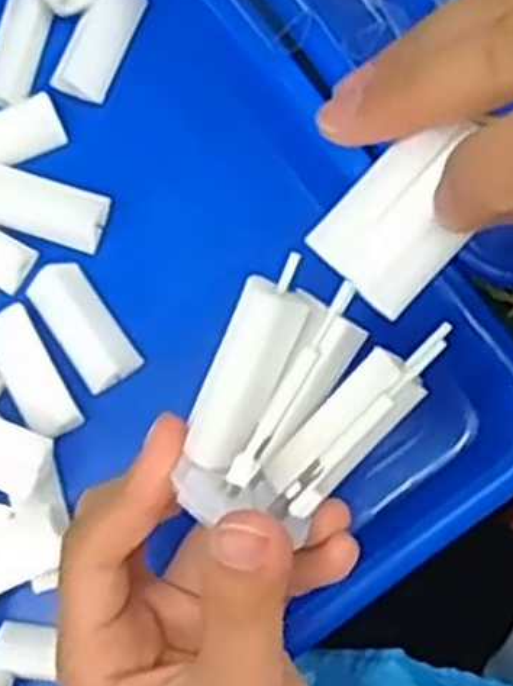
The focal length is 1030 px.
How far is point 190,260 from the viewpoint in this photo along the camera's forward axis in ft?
1.252

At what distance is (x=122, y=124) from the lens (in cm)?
39.0

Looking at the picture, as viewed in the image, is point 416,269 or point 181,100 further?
point 181,100

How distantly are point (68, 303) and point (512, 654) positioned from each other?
23.9 cm

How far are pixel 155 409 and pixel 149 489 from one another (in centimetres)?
11.7

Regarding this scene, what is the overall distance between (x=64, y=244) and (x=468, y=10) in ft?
0.634

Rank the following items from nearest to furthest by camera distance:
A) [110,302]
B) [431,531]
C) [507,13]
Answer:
1. [507,13]
2. [431,531]
3. [110,302]

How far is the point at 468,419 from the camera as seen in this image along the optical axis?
35.7cm

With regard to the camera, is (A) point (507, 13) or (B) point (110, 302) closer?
(A) point (507, 13)

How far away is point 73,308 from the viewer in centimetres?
36.2

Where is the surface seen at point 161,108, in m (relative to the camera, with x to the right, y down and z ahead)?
(-0.035, -0.088, 0.391)

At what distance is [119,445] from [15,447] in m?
0.042

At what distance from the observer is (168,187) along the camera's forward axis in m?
0.386

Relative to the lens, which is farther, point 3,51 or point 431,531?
point 3,51

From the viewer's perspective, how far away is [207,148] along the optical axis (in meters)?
0.387

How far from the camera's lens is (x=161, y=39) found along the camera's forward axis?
39.6 centimetres

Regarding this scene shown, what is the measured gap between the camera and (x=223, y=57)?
0.391 m

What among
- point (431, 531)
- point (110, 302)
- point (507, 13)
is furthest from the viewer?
point (110, 302)

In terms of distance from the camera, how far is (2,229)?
0.376 meters

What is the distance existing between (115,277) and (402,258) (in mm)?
168

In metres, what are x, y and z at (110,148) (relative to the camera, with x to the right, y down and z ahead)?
(-0.054, -0.072, 0.387)

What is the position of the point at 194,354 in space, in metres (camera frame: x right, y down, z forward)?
(-0.022, 0.004, 0.374)

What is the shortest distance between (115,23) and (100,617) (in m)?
0.228
